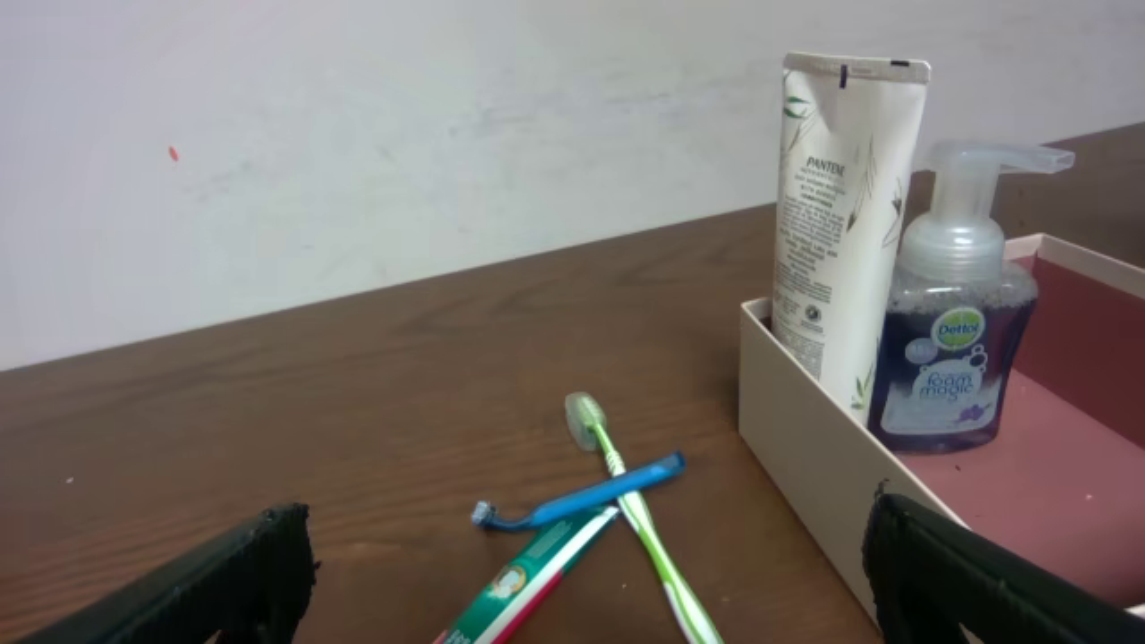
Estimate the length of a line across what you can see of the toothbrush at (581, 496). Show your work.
Actual span ≈ 11.7 cm
Opposite edges: (474, 523), (681, 471)
Span in the image = √((681 − 474)² + (523 − 471)²) = 213 px
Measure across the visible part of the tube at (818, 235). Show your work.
Actual span ≈ 5.3 cm
Opposite edges: (777, 232), (896, 242)
Span in the image = √((896 − 777)² + (242 − 232)²) = 119 px
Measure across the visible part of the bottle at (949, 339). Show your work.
Actual span ≈ 16.2 cm
Opposite edges: (920, 451), (1002, 145)
Span in the image = √((1002 − 920)² + (451 − 145)²) = 317 px
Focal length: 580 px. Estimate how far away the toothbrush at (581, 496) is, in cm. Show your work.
Depth = focal length × actual span ÷ span in the image = 580 × 11.7 ÷ 213 = 31.9 cm
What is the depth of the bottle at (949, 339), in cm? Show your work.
Depth = focal length × actual span ÷ span in the image = 580 × 16.2 ÷ 317 = 29.6 cm
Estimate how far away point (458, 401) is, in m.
0.427
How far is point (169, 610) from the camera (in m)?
0.063
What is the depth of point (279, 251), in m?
0.574
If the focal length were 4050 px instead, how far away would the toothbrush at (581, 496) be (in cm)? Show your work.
Depth = focal length × actual span ÷ span in the image = 4050 × 11.7 ÷ 213 = 222.5 cm
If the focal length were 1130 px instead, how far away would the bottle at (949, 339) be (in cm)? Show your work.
Depth = focal length × actual span ÷ span in the image = 1130 × 16.2 ÷ 317 = 57.7 cm
